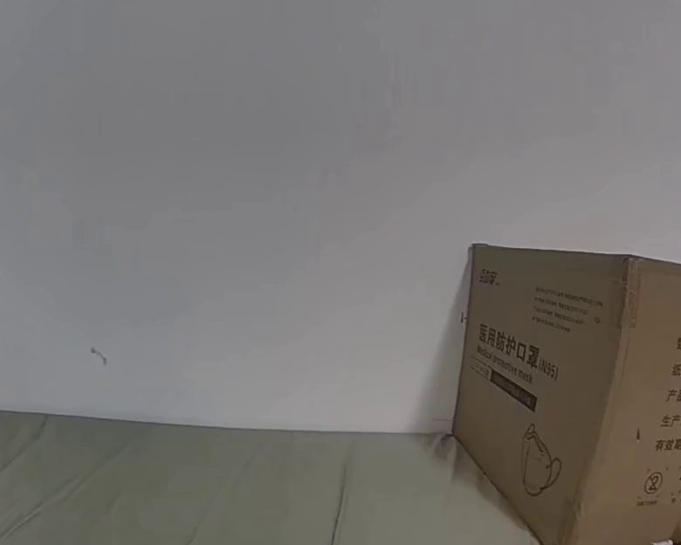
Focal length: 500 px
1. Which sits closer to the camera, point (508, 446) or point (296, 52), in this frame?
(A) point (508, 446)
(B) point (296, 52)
A
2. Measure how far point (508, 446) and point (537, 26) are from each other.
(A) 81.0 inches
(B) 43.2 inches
B
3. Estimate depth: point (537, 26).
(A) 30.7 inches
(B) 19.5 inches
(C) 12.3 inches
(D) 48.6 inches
D
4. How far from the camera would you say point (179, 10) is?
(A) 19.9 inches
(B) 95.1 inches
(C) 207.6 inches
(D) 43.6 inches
D
